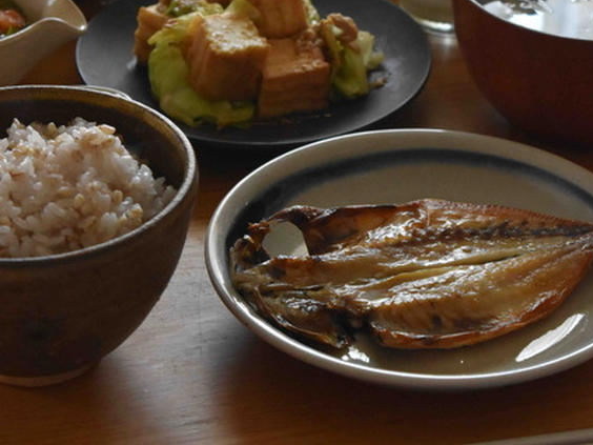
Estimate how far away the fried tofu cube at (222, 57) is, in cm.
105.2
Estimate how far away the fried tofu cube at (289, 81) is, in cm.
105.8
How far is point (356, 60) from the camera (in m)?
1.08
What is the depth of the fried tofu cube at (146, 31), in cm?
109.6
